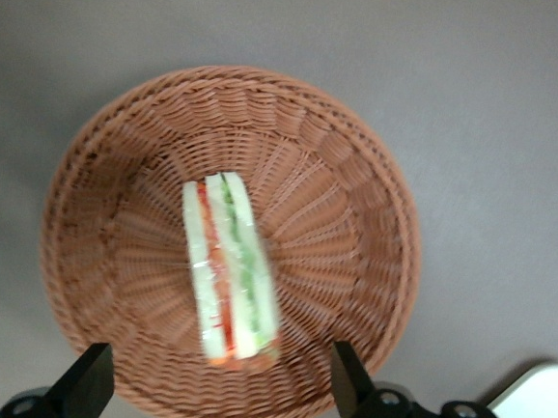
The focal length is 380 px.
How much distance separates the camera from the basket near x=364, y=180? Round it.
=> 0.29m
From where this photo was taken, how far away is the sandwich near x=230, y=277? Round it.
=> 0.24m
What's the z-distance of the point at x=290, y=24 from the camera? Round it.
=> 0.30m
